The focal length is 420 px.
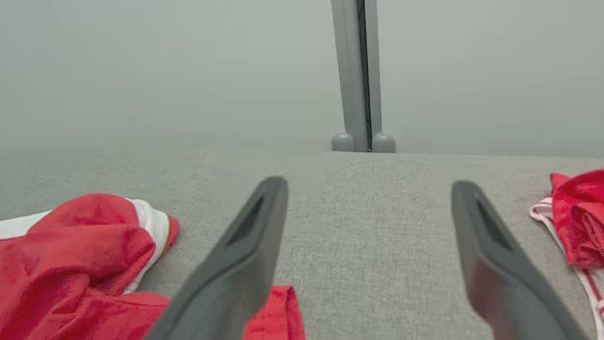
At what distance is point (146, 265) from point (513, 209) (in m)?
0.256

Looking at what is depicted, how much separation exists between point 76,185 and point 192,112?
400 millimetres

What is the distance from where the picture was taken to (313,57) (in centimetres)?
68.0

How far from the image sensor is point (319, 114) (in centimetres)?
73.2

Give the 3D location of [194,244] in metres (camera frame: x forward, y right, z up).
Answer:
(0.318, -0.076, -0.053)

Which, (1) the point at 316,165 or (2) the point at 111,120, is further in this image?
(2) the point at 111,120

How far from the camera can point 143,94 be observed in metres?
0.830

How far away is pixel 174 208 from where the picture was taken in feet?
1.203

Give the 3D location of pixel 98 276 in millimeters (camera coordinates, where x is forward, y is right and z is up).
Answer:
(246, -108, -57)

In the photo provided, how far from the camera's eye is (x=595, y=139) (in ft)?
1.950

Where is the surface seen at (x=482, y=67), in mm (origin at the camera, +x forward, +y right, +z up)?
(598, 268, 155)

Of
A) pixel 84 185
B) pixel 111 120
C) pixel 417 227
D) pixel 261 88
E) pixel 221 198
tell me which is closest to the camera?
pixel 417 227

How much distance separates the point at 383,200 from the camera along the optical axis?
336 mm

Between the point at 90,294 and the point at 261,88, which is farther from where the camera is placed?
the point at 261,88

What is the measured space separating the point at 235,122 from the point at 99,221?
516 mm

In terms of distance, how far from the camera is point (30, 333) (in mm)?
213

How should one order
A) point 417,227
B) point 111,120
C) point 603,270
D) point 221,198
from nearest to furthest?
1. point 603,270
2. point 417,227
3. point 221,198
4. point 111,120

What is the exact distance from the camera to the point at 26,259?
0.245 meters

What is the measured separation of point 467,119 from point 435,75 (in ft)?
0.297

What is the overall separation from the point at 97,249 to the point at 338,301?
13.5 centimetres

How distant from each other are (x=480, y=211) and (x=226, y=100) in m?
0.721

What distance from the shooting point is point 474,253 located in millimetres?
82
